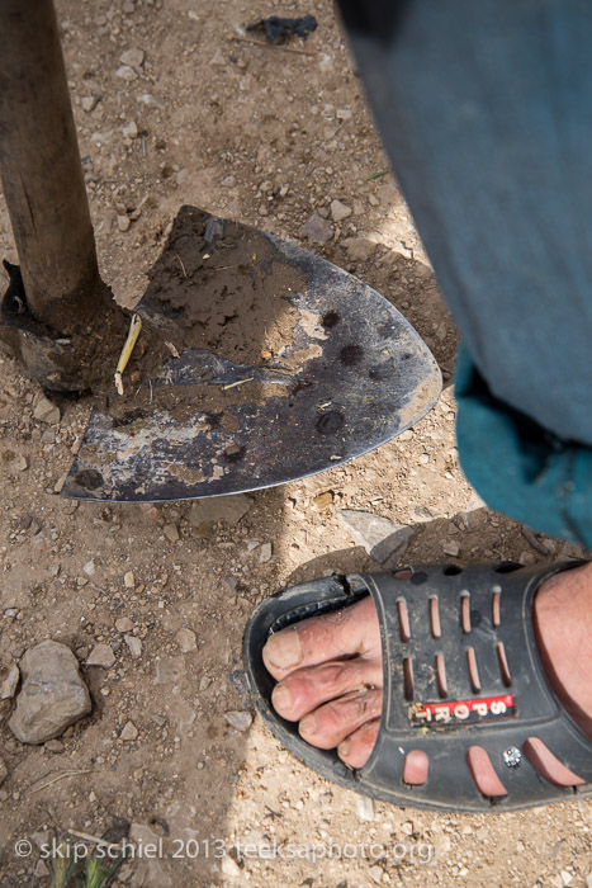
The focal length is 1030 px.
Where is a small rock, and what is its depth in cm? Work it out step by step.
Pixel: (48, 694)
Edge pixels: (37, 742), (61, 643)
Size in the image = sqrt((61 - 37)^2 + (742 - 643)^2) = 102 px
True size ≈ 4.0 cm
Distance from the camera = focal length * true size / size in the image = 1030 * 4.0 / 102 = 40.4 cm
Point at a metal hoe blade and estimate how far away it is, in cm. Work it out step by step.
Pixel: (298, 382)
Edge pixels: (62, 489), (407, 324)
Size in the image = sqrt((407 - 62)^2 + (489 - 324)^2) = 382 px
True size ≈ 16.3 cm
Distance from the camera = focal length * true size / size in the image = 1030 * 16.3 / 382 = 44.0 cm
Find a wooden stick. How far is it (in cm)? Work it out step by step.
Pixel: (271, 46)
Edge pixels: (228, 37), (317, 55)
Size in the image = sqrt((317 - 228)^2 + (55 - 37)^2) = 91 px
True size ≈ 4.9 cm
Distance from the camera = focal length * true size / size in the image = 1030 * 4.9 / 91 = 55.5 cm
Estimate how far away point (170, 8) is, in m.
0.564
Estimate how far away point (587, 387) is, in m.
0.282
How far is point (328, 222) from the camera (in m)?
0.513
